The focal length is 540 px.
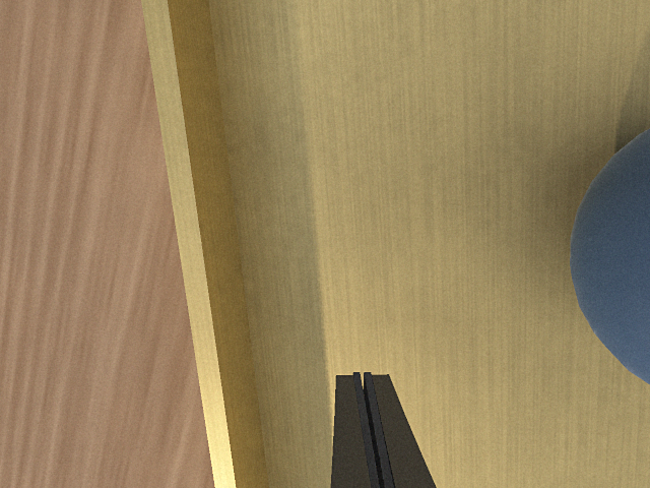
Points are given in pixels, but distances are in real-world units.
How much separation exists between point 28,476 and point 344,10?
17.4 cm

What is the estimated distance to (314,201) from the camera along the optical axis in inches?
5.34

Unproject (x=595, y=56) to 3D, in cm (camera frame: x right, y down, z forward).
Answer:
(5.9, -4.1, 11.9)

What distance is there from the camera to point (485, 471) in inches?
5.83

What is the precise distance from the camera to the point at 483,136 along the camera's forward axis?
126 mm

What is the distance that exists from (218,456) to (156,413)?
4.2 centimetres

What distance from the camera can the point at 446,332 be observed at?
0.458ft

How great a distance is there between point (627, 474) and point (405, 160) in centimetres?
10.0

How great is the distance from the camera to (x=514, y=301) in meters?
0.135

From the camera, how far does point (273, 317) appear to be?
14.5 cm

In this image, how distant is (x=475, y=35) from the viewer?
121 mm

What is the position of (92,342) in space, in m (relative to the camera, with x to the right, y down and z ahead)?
(-0.070, 0.029, 0.158)

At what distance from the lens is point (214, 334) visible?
12.0cm

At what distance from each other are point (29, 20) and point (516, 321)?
0.481ft

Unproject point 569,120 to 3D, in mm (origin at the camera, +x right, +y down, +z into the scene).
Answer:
(55, -28, 123)

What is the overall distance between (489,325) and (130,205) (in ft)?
0.330

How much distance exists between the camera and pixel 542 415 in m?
0.142
